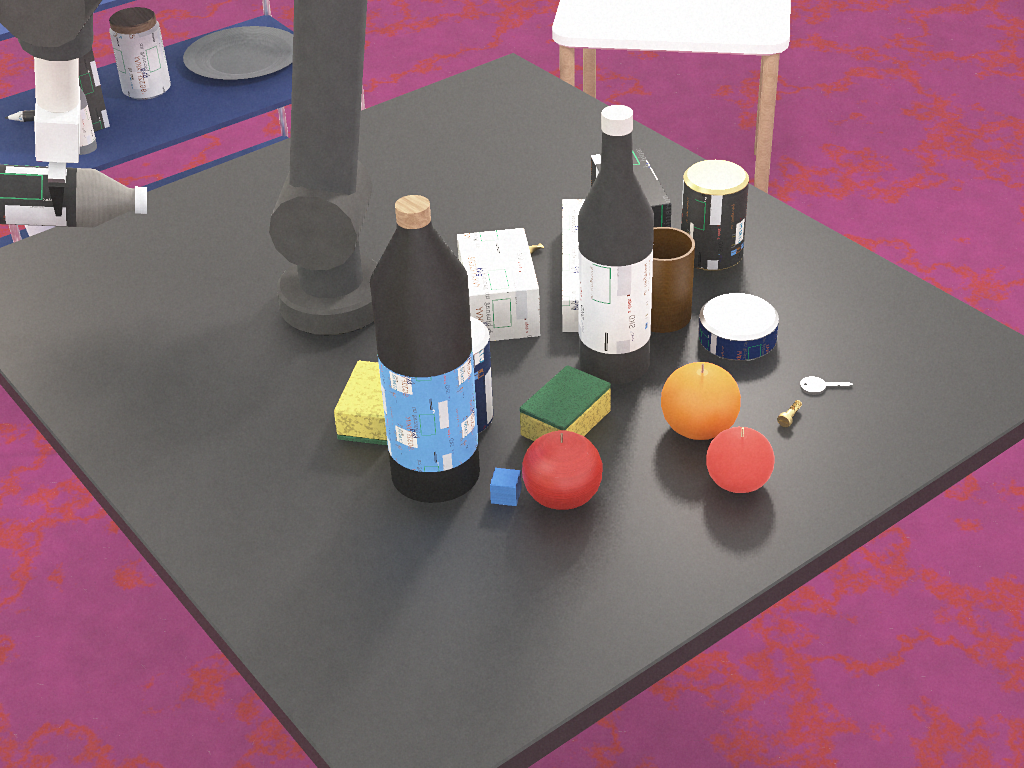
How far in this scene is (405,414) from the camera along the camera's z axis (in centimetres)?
138.4

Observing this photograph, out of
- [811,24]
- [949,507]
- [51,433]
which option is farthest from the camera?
[811,24]

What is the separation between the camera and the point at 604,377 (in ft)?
5.181

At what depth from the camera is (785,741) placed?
6.768 ft

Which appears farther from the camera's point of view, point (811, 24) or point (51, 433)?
point (811, 24)

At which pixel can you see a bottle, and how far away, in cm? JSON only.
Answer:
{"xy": [79, 197], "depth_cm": 162.7}

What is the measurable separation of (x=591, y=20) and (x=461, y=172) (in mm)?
990

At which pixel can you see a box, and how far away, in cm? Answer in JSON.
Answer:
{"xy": [501, 282], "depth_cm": 162.2}

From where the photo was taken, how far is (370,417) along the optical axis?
1496 mm

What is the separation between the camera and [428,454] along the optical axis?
1.409 metres

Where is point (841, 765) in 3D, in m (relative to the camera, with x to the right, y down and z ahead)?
(0.447, 0.518, 2.029)

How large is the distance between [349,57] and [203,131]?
3.278 feet

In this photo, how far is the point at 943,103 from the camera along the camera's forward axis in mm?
3458

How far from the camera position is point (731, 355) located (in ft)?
5.241

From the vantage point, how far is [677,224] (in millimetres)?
1820

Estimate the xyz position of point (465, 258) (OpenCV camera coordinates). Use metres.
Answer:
(-0.052, -0.139, 1.661)

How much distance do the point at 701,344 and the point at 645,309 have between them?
0.119 meters

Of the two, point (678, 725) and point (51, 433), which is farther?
point (678, 725)

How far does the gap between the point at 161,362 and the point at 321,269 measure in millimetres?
205
